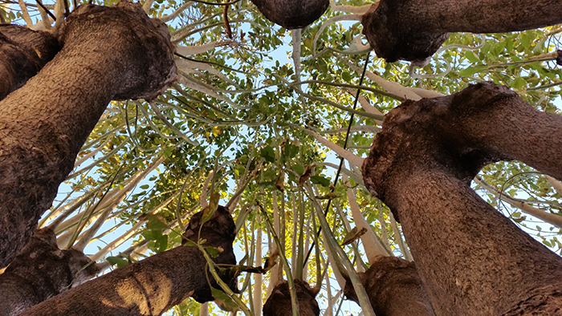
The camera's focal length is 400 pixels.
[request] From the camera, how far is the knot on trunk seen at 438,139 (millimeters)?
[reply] Approx. 797 mm
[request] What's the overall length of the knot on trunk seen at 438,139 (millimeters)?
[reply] Approx. 350 mm
